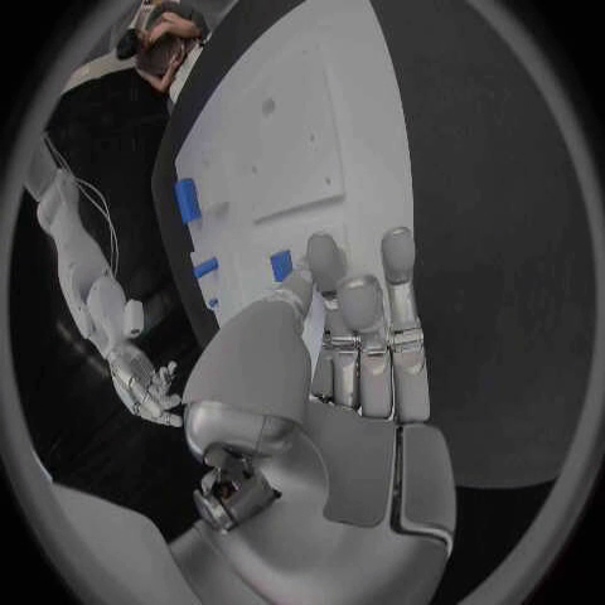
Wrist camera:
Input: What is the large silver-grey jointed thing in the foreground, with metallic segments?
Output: A robot hand
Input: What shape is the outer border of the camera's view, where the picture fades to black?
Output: Round
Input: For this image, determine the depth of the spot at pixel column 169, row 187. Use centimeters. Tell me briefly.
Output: Somewhere near 31.3cm.
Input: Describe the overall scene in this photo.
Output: A fisheye view shows a grey robotic hand reaching over a pale work surface with a few small blue pieces on it. Another white robotic arm with a hand is on the left against a dark background. A person is partly visible at the top left.
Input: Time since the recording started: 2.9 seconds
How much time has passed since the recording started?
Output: 2.9 seconds have passed since the recording started.
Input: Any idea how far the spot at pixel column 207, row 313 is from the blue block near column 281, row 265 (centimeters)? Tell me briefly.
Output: About 35.4cm, straight-line.
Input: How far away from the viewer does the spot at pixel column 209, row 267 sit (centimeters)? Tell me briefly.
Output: Its depth is about 22.5cm.
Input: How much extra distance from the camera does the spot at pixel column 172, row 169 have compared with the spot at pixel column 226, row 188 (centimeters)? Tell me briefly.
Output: About 9.3cm.
